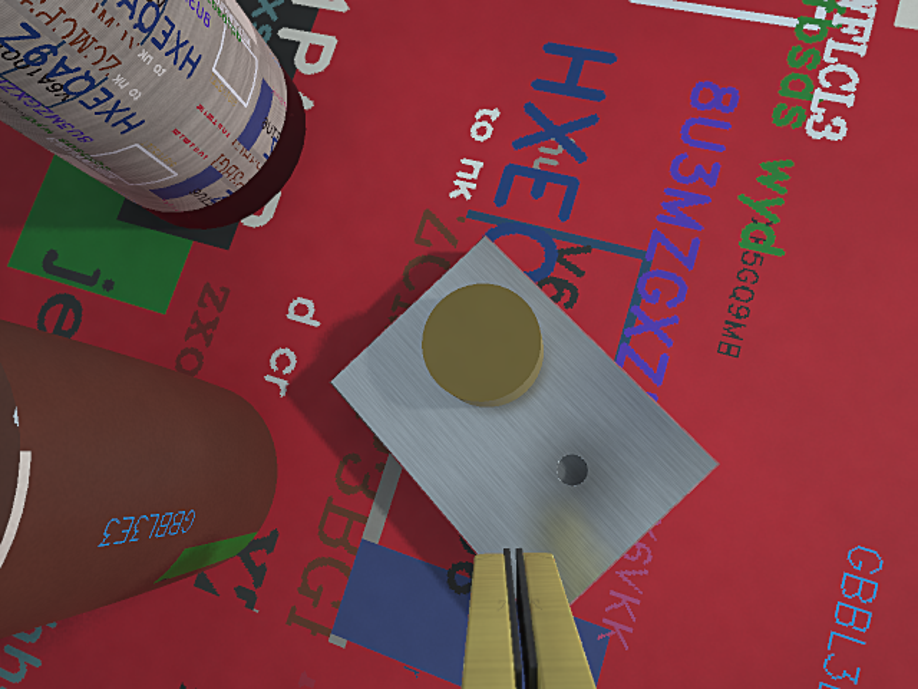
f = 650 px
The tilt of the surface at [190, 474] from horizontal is 89°.
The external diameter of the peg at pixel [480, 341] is 3.0 cm.
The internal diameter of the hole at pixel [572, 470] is 0.8 cm.
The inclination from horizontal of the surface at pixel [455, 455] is 0°.
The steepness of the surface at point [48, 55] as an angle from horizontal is 90°.
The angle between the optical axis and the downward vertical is 15°.
